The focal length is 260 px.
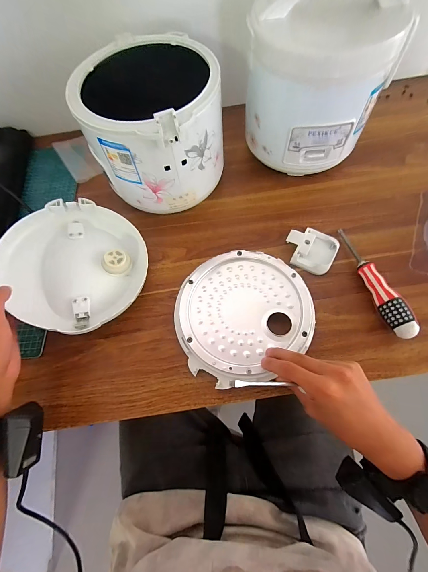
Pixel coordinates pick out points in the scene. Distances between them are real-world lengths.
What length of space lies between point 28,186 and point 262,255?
1.587ft

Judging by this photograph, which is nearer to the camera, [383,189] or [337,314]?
[337,314]

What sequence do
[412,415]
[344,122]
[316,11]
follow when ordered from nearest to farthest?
[316,11] → [344,122] → [412,415]

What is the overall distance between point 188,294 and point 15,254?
0.856ft

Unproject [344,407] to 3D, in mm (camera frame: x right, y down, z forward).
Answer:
(130, 121, 258)

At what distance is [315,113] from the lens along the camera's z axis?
0.391 meters

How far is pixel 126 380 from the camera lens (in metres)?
0.365

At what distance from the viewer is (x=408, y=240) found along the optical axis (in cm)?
42.1

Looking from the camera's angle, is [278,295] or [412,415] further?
[412,415]

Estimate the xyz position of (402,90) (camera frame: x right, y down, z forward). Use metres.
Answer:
(0.425, -0.439, 0.582)

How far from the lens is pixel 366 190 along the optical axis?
1.540 ft

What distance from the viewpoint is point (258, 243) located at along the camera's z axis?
438 mm

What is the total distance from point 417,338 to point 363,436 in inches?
7.34

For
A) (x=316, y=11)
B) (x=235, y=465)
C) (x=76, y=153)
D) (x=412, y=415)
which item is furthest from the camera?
(x=412, y=415)

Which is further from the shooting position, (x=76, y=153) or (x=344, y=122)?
(x=76, y=153)

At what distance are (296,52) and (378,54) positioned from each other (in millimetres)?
101

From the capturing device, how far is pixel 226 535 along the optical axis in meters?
0.355

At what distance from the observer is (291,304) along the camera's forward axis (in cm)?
36.9

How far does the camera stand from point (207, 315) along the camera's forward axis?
376 mm

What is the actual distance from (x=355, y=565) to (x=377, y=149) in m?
0.681

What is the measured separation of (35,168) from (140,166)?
0.345m

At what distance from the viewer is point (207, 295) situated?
390mm

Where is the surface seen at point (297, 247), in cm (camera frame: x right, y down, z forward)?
(13.2, -6.1, 40.9)
